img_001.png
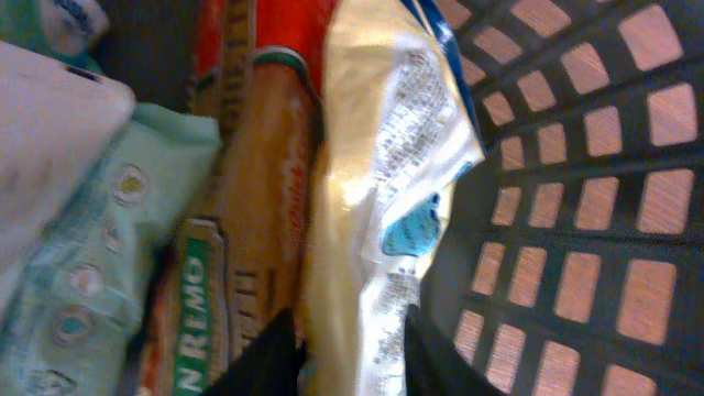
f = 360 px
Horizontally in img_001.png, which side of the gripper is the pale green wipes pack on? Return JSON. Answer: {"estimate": "left"}
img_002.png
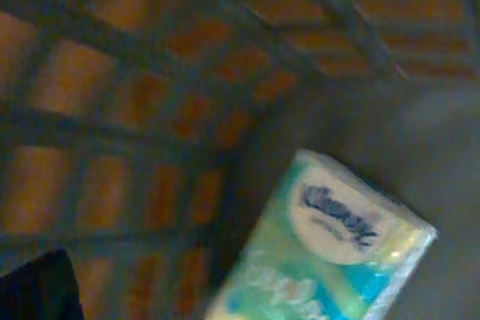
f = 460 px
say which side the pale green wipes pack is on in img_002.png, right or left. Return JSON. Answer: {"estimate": "right"}
